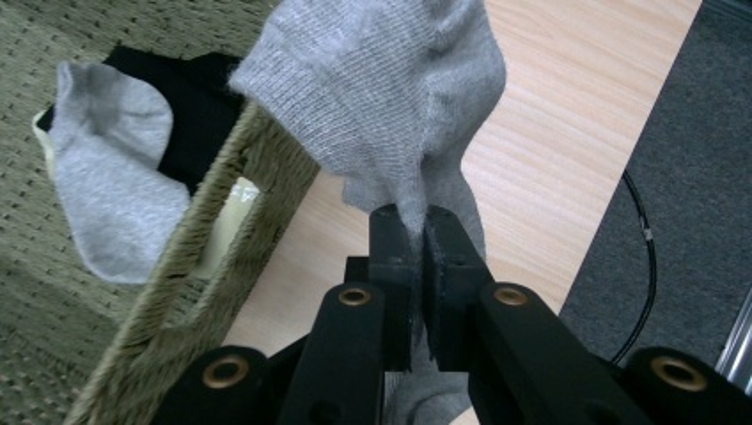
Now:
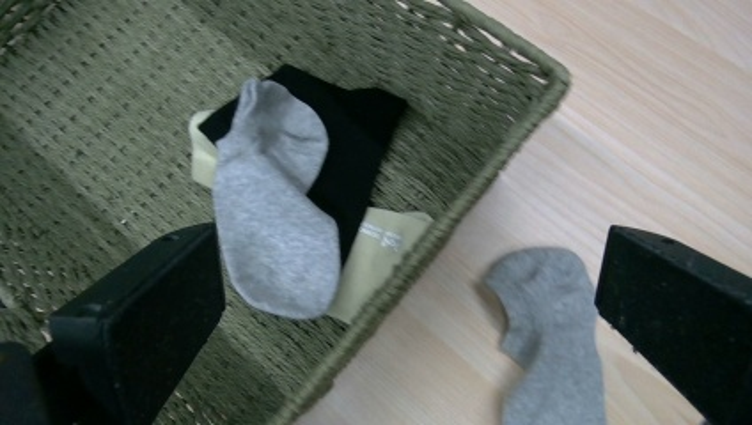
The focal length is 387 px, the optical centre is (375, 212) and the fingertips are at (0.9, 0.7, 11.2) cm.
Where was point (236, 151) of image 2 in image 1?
[68, 137]
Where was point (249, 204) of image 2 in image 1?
[96, 187]
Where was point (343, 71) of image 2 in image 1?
[186, 44]
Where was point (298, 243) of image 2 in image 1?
[153, 214]
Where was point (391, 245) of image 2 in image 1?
[250, 198]
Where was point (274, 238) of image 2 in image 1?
[130, 215]
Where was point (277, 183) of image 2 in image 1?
[115, 159]
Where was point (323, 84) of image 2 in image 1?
[163, 59]
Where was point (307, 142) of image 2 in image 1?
[151, 117]
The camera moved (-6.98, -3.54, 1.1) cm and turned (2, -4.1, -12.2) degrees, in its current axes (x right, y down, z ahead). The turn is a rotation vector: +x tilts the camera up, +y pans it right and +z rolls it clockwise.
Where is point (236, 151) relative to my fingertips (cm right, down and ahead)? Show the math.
In image 1: (68, 137)
Lens distortion: small
With the camera's turn undone = (68, 137) rotated by (-2, 4.1, 12.2) degrees = (133, 98)
Disparity in x = 133 − 236 = -103 px
Pixels from centre = 133 − 375 = -242 px
Depth = (focal length × move right − pixels from centre × move ahead) ÷ disparity = (387 × (-6.98) − (-242) × 1.1) ÷ (-103) = (-2701.26 − (-266.2)) ÷ (-103) = -2435.06 ÷ (-103) = 23.6 cm
Right of the camera = (x − centre x) × depth ÷ focal length = (236 − 375) × 23.6 ÷ 387 = -8.5 cm
Down from the camera = (y − centre y) × depth ÷ focal length = (151 − 212) × 23.6 ÷ 387 = -3.7 cm
Offset = (right, down, depth) − fingertips = (-8.5, -3.7, 23.6) − (0.9, 0.7, 11.2) = (-9.4, -4.4, 12.4) cm
Between the fingers? no
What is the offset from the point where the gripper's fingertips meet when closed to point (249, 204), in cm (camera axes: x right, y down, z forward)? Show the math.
In image 1: (96, 187)
Lens distortion: small
With the camera's turn undone = (96, 187) rotated by (-2, 4.1, 12.2) degrees = (146, 149)
Disparity in x = 146 − 249 = -103 px
Pixels from centre = 146 − 375 = -229 px
Depth = (focal length × move right − pixels from centre × move ahead) ÷ disparity = (387 × (-6.98) − (-229) × 1.1) ÷ (-103) = (-2701.26 − (-251.9)) ÷ (-103) = -2449.36 ÷ (-103) = 23.8 cm
Right of the camera = (x − centre x) × depth ÷ focal length = (249 − 375) × 23.8 ÷ 387 = -7.7 cm
Down from the camera = (y − centre y) × depth ÷ focal length = (204 − 212) × 23.8 ÷ 387 = -0.5 cm
Offset = (right, down, depth) − fingertips = (-7.7, -0.5, 23.8) − (0.9, 0.7, 11.2) = (-8.6, -1.2, 12.6) cm
Between the fingers? no
